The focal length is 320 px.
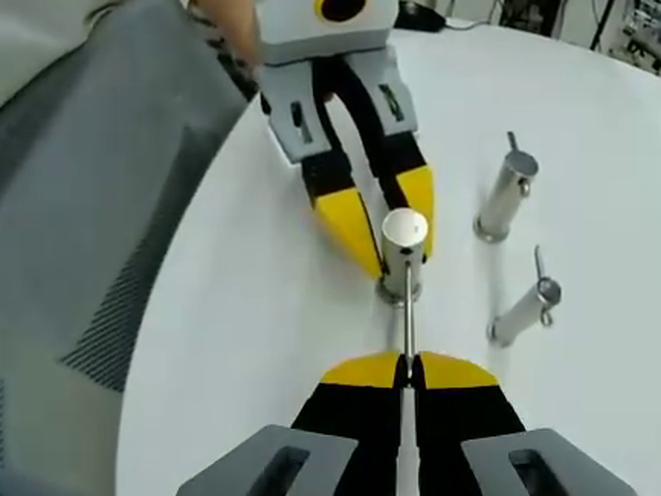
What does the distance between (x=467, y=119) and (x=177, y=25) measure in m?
0.293

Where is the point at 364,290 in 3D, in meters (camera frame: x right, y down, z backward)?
(0.019, 0.025, -0.189)

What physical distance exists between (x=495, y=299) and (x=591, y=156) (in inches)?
7.58

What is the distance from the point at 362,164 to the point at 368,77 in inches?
3.25

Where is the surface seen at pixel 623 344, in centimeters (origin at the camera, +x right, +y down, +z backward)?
(18.2, 7.2, -13.9)

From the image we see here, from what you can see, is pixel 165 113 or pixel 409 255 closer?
pixel 409 255

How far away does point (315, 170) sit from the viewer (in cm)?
15.4

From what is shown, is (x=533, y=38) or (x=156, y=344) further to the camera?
(x=533, y=38)

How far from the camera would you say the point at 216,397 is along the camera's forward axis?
0.540 ft

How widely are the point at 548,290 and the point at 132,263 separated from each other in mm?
278

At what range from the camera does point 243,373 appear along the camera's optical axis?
6.72 inches

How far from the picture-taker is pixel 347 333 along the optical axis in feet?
0.580

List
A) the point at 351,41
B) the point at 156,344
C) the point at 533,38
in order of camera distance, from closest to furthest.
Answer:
the point at 351,41, the point at 156,344, the point at 533,38

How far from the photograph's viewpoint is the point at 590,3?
0.984 metres

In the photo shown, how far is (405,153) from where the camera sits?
0.530 feet

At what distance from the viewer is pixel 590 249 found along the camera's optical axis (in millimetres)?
177

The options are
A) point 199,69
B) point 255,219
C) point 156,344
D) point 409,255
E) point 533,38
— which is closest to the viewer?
point 409,255

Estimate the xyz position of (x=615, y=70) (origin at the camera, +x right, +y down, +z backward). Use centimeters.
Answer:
(45.3, -28.5, -31.2)

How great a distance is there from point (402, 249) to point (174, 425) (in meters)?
0.167

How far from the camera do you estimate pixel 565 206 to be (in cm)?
19.8

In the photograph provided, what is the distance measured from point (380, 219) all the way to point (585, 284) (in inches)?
5.87

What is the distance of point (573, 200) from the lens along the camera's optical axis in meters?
0.200
